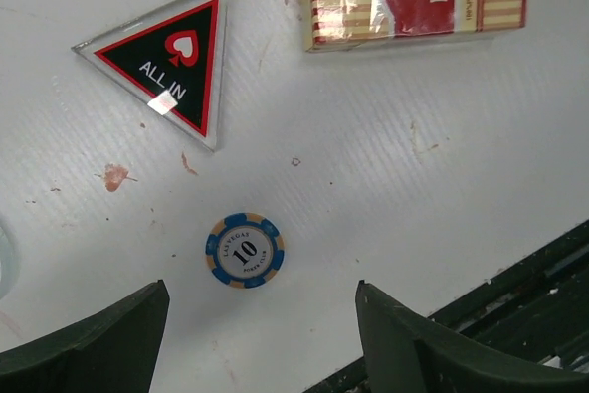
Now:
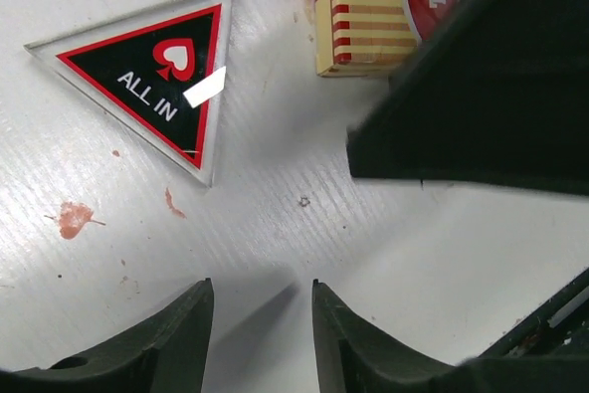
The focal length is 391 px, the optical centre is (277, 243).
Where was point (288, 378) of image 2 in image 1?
[283, 305]
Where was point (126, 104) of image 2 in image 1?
[147, 88]
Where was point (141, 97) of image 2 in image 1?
[158, 81]
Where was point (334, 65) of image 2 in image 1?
[314, 45]
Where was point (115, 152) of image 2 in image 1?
[142, 125]
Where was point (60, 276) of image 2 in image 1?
[107, 218]
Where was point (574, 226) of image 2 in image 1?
[568, 183]
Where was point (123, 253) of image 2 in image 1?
[152, 202]
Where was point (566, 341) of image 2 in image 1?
[552, 291]
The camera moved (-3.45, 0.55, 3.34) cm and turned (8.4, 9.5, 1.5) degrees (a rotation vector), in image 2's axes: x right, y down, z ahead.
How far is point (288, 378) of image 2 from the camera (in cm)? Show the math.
Same point in image 1: (283, 305)
Lens distortion: small
With the camera's turn undone = (283, 305) rotated by (-8.4, -9.5, -1.5) degrees = (219, 367)
Parallax in x = 219 - 288 = -69 px
Pixels from centre = 219 - 277 = -58 px
Depth = (focal length * move right - pixels from centre * move ahead) / parallax = (391 * (-3.45) - (-58) * 3.34) / (-69) = (-1348.95 - (-193.72)) / (-69) = -1155.23 / (-69) = 16.7 cm
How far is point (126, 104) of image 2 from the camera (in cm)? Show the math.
Same point in image 1: (147, 88)
Lens distortion: small
With the camera's turn undone = (147, 88) rotated by (-8.4, -9.5, -1.5) degrees = (75, 147)
Parallax in x = 75 - 126 = -51 px
Pixels from centre = 75 - 277 = -202 px
Depth = (focal length * move right - pixels from centre * move ahead) / parallax = (391 * (-3.45) - (-202) * 3.34) / (-51) = (-1348.95 - (-674.68)) / (-51) = -674.27 / (-51) = 13.2 cm
